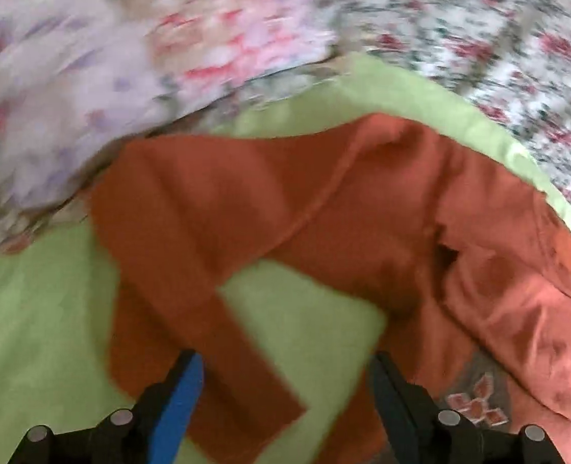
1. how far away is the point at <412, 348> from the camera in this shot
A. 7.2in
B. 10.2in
A
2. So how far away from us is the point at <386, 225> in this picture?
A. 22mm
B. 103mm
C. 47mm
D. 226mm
D
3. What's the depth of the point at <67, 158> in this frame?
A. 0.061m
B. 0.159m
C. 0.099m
B
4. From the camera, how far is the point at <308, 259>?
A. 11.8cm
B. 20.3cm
B
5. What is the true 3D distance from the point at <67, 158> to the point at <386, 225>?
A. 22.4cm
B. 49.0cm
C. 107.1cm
A
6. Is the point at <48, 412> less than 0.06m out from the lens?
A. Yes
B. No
B
